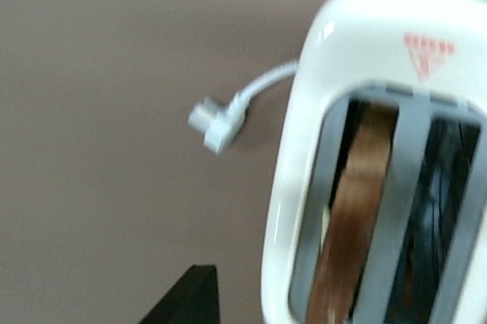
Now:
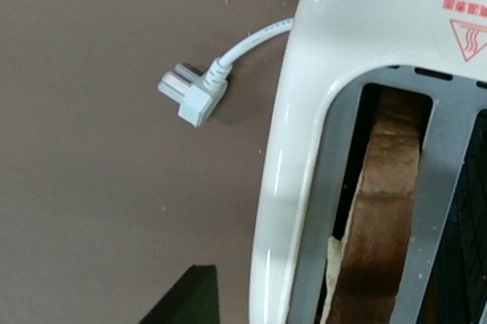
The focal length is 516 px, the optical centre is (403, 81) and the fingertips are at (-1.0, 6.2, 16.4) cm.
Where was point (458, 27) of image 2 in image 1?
[415, 56]
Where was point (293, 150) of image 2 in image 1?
[298, 149]
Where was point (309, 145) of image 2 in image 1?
[310, 145]
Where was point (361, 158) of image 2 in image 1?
[348, 156]
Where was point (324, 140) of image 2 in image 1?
[320, 141]
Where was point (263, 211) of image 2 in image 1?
[273, 205]
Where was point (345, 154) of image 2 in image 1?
[336, 152]
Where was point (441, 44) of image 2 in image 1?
[403, 70]
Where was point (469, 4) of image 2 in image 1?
[421, 39]
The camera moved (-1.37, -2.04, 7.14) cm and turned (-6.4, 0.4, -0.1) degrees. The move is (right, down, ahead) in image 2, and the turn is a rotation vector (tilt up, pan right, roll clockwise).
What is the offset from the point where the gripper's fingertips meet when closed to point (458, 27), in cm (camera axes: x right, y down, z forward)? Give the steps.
Match in image 1: (415, 56)
Lens distortion: small
Without the rotation = (415, 56) rotated by (6.4, -0.4, 0.1) degrees = (412, -2)
Disparity in x = 412 − 458 = -46 px
Pixels from centre = 412 − 403 = 9 px
Depth = (focal length × move right − pixels from centre × move ahead) / disparity = (516 × (-1.37) − 9 × 7.14) / (-46) = (-706.92 − 64.26) / (-46) = -771.18 / (-46) = 16.8 cm
Right of the camera = (x − centre x) × depth / focal length = (458 − 403) × 16.8 / 516 = 1.8 cm
Down from the camera = (y − centre y) × depth / focal length = (27 − 81) × 16.8 / 516 = -1.8 cm
From the fingertips = (right, down, depth) − fingertips = (1.8, -1.8, 16.8) − (-1.0, 6.2, 16.4) = (2.8, -8.0, 0.4) cm
Would the fingertips close on that exact spot? no
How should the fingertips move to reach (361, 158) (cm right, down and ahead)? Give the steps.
Match in image 1: (348, 156)
Lens distortion: small
Without the rotation = (348, 156) rotated by (6.4, -0.4, 0.1) degrees = (345, 98)
Disparity in y = 98 − 158 = -60 px
Pixels from centre = 98 − 81 = 17 px
Depth = (focal length × move down − pixels from centre × move ahead) / disparity = (516 × (-2.04) − 17 × 7.14) / (-60) = (-1052.64 − 121.38) / (-60) = -1174.02 / (-60) = 19.6 cm
Right of the camera = (x − centre x) × depth / focal length = (361 − 403) × 19.6 / 516 = -1.6 cm
Down from the camera = (y − centre y) × depth / focal length = (158 − 81) × 19.6 / 516 = 2.9 cm
From the fingertips = (right, down, depth) − fingertips = (-1.6, 2.9, 19.6) − (-1.0, 6.2, 16.4) = (-0.6, -3.3, 3.2) cm
Would the fingertips close on that exact spot? no
